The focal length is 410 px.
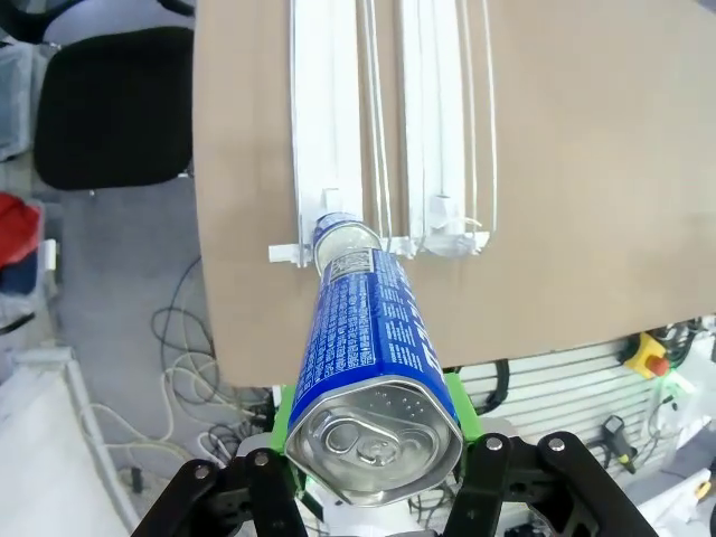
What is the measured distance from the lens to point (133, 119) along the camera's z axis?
77.8 centimetres

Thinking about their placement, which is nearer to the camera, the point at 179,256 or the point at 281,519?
the point at 281,519

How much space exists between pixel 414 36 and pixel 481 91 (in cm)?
9.8

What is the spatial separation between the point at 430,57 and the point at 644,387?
0.839 metres

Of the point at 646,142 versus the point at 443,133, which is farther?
the point at 646,142

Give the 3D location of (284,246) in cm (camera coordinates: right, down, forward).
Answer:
(-8.0, -3.0, 42.2)

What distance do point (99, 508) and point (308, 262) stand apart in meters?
1.716

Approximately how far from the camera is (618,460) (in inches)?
30.46

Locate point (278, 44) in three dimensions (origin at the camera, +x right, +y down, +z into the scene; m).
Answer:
(-0.085, -0.238, 0.366)

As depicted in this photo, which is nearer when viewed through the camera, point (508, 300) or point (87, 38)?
point (508, 300)

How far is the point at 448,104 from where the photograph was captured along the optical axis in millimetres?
406

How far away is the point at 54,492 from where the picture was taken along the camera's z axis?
101.2 cm

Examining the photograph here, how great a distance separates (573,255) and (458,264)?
169 millimetres

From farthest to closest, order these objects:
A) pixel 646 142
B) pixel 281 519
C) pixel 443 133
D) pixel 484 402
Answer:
pixel 484 402 > pixel 646 142 > pixel 443 133 > pixel 281 519

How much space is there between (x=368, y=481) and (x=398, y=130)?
0.368 meters

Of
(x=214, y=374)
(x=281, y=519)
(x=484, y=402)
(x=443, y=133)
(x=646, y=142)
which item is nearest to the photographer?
(x=281, y=519)

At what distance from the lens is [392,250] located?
0.442 m

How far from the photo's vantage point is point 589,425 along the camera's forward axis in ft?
2.436

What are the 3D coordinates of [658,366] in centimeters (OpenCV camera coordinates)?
(58.7, 18.0, 63.4)

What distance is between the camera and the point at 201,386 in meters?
1.409

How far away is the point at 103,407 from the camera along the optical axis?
137.1 centimetres

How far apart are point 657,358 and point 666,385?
172mm

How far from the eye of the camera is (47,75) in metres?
0.703
